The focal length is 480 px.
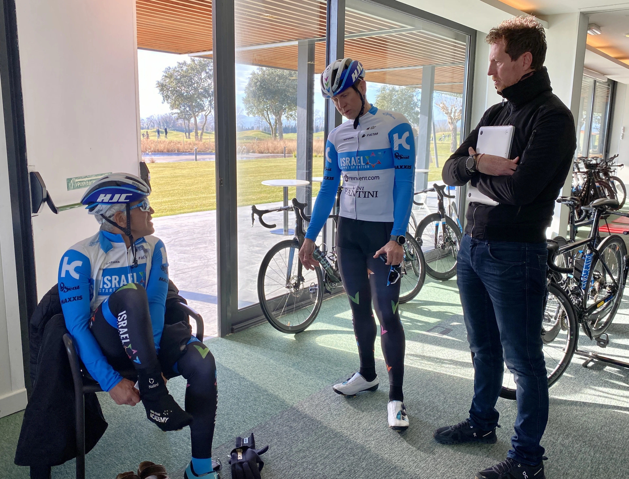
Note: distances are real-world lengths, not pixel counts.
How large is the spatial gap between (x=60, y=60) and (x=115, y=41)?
36 cm

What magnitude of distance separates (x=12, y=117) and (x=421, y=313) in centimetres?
305

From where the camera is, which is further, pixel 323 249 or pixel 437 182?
pixel 437 182

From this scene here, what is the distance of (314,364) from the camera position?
2.89 meters

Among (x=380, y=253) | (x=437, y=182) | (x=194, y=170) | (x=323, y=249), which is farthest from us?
(x=194, y=170)

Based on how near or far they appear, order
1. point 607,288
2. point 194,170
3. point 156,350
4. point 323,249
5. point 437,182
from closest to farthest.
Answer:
1. point 156,350
2. point 607,288
3. point 323,249
4. point 437,182
5. point 194,170

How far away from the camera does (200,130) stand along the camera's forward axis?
19.6ft

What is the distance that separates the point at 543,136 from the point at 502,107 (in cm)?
31

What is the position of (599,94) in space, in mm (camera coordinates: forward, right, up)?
(12781, 7635, 3884)

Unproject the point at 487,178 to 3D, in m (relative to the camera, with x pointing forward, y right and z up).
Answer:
(1.69, 0.61, 0.22)

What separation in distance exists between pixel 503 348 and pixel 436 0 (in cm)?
360

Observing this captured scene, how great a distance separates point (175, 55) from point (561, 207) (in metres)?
4.79

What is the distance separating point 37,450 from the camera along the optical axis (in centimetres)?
148

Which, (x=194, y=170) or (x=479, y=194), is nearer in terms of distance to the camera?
(x=479, y=194)

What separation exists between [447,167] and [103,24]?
1.81 meters

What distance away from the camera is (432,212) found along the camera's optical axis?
4.79 meters

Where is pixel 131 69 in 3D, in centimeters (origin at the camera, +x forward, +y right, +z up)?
(255, -97, 91)

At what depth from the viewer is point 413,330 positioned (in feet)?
11.5

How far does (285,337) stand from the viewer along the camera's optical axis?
10.8 feet

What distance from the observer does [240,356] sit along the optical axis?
2957 millimetres

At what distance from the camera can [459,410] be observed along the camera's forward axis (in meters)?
2.38

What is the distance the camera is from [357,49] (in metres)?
4.36

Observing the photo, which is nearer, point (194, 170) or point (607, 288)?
point (607, 288)
